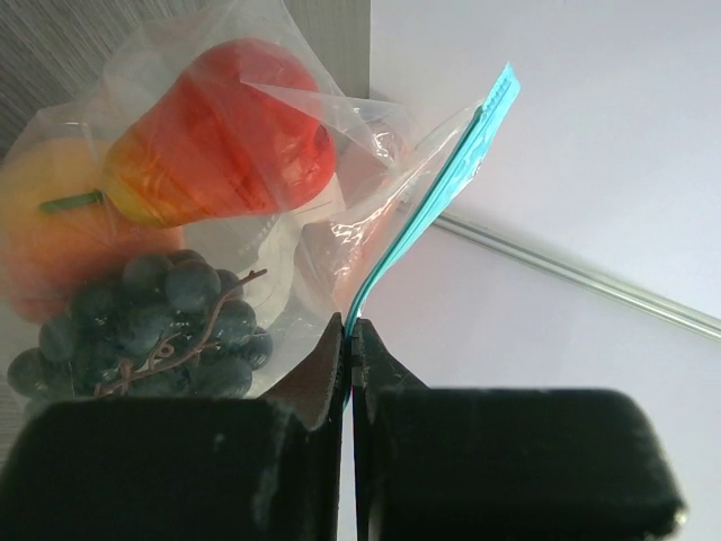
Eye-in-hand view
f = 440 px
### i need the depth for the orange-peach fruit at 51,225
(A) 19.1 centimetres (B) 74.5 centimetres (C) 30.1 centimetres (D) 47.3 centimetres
(A) 19.1 centimetres

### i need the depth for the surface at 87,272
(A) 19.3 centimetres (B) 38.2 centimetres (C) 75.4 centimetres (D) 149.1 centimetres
(A) 19.3 centimetres

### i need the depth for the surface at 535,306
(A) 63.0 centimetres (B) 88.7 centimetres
(B) 88.7 centimetres

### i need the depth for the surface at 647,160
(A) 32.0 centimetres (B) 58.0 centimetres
(B) 58.0 centimetres

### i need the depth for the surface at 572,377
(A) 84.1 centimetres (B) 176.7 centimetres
(A) 84.1 centimetres

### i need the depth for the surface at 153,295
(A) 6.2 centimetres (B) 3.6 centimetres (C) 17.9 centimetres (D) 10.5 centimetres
(C) 17.9 centimetres

